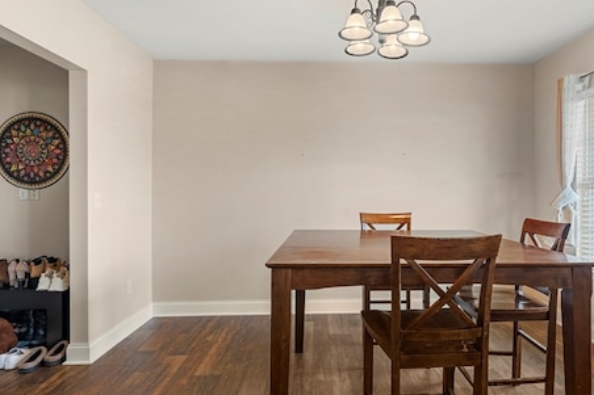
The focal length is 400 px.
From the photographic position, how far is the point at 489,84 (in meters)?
3.89

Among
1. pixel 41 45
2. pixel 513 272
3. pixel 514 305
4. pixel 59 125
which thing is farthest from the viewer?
pixel 59 125

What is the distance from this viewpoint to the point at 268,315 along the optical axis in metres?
3.94

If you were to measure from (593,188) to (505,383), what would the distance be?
200cm

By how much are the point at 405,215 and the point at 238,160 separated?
174cm

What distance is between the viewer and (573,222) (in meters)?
3.17

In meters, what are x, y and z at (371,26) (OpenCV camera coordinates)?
(0.47, -1.07, 2.50)

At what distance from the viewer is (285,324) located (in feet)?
5.35

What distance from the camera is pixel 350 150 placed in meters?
3.97

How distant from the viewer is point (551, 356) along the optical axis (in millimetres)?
1937

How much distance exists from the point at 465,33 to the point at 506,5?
494 millimetres

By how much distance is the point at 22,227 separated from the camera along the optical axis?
3588 millimetres

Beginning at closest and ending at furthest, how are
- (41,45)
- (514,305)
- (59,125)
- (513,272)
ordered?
(513,272)
(514,305)
(41,45)
(59,125)

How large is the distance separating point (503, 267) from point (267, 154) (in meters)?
2.77

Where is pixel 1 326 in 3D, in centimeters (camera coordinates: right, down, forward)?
(-207, 91, 308)

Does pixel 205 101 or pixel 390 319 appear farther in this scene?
pixel 205 101

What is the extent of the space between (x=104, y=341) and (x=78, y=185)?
1.17 metres

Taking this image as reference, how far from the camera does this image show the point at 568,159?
10.3 feet

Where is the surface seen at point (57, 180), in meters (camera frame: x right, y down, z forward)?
(-1.96, -0.14, 3.55)

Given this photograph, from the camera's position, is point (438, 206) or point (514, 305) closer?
point (514, 305)

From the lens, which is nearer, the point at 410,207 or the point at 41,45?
the point at 41,45

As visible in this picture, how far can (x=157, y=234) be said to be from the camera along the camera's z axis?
4.07m

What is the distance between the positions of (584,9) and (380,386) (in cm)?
291
